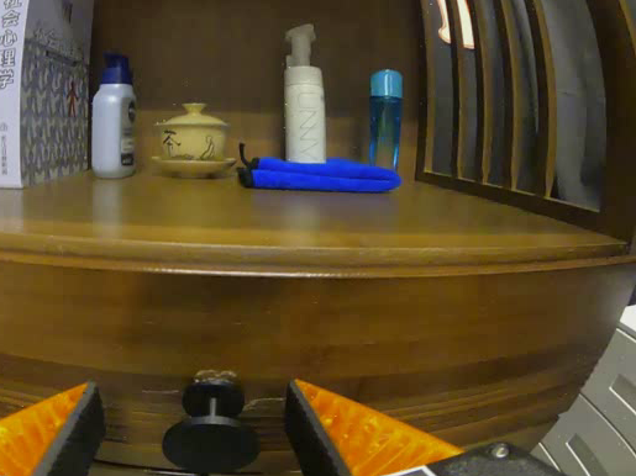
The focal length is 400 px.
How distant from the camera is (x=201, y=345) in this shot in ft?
0.530

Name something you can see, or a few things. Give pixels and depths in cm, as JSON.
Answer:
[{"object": "folded blue cloth", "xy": [321, 175], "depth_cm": 34.5}, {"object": "countertop", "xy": [208, 225], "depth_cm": 19.5}, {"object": "dark round knob", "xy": [210, 429], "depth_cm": 13.2}, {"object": "lidded tea bowl", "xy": [193, 137], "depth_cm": 34.8}, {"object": "blue bottle", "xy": [385, 117], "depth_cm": 41.8}, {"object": "white pump bottle", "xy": [304, 102], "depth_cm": 40.4}]

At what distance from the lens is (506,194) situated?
0.358 m

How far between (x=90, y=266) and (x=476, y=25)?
0.445 metres

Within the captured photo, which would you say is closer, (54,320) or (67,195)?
(54,320)

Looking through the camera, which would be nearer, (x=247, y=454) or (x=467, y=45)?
(x=247, y=454)

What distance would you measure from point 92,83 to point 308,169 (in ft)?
1.017

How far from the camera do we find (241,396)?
0.161 m

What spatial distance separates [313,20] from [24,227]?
0.465 metres

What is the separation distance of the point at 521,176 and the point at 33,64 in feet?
1.439

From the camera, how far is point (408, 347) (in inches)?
7.28

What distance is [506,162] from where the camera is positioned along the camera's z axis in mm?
356

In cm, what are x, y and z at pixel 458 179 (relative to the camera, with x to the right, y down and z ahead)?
(16.3, -7.1, 43.7)

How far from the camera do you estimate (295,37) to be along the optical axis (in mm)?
399

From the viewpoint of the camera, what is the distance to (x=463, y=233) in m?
0.220

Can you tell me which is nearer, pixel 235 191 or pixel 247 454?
pixel 247 454

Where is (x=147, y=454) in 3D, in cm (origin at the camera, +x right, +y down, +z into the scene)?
(-7.8, 13.2, 16.9)

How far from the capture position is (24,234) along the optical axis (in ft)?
0.457
